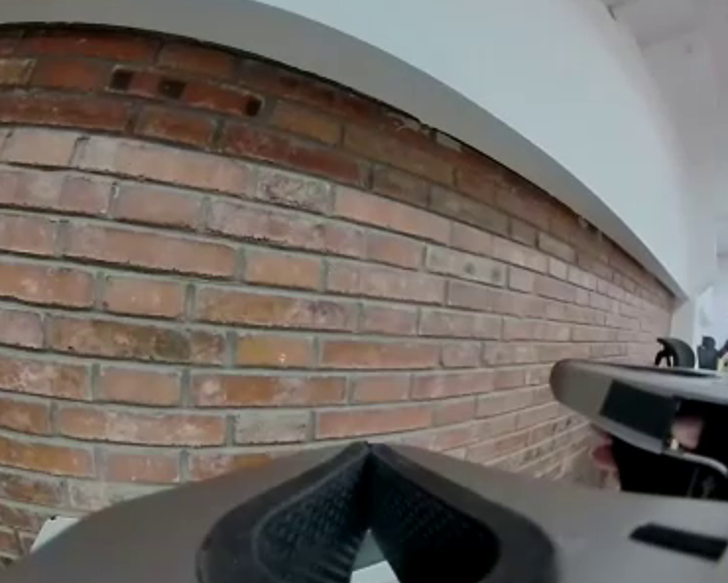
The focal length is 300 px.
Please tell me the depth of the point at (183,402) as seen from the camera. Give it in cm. 35.3 centimetres
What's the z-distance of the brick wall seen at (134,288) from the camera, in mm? 327 millimetres
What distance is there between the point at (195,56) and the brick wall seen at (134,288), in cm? 35.0 centimetres
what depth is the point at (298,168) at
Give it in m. 0.423 metres
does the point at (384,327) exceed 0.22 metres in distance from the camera Yes
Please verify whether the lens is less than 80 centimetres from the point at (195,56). Yes
